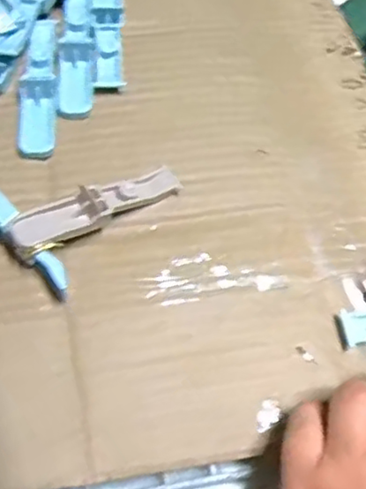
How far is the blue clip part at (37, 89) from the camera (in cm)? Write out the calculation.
Opposite edges: (39, 19), (35, 158)
True size ≈ 8.4 cm
Apparent size = √((39 − 35)² + (158 − 19)²) = 139 px
Focal length ≈ 630 px
Distance = focal length × true size / apparent size = 630 × 8.4 / 139 = 38.1 cm
